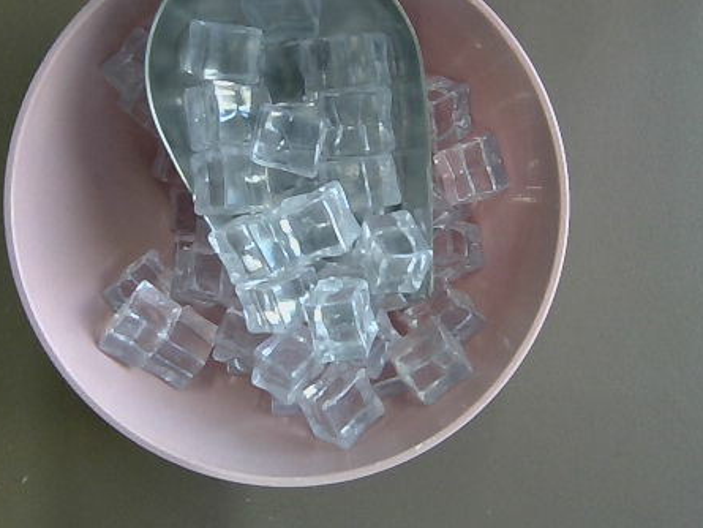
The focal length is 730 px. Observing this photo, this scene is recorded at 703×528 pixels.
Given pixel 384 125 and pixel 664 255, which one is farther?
pixel 664 255

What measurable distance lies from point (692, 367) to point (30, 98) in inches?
12.56

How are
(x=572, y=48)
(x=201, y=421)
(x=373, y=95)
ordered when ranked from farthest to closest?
1. (x=572, y=48)
2. (x=201, y=421)
3. (x=373, y=95)

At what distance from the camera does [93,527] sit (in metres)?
0.361

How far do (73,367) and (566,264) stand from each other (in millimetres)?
229

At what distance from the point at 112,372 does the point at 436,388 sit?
0.406 ft

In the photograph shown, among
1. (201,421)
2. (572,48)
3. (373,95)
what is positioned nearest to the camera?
(373,95)

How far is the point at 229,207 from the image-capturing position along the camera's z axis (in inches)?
10.43

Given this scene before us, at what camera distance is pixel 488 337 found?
28.6 centimetres

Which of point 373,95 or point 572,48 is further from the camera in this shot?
point 572,48

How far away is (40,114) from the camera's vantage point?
0.256m

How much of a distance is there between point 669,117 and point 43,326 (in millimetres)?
295

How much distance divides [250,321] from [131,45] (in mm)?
117

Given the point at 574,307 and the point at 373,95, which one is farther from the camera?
the point at 574,307

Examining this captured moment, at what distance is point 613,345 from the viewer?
0.362 meters

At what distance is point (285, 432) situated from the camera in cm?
29.4

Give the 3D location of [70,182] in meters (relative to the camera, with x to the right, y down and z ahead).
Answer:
(-0.110, -0.032, 0.283)

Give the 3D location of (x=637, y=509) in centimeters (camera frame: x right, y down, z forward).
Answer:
(14.0, 12.0, 36.7)

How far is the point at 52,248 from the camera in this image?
0.273 m

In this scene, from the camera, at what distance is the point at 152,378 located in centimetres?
29.4

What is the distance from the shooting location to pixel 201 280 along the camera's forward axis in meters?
0.295

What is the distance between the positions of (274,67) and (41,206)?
0.329 ft

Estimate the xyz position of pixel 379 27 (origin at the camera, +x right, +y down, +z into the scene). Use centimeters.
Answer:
(1.0, -8.2, 24.9)
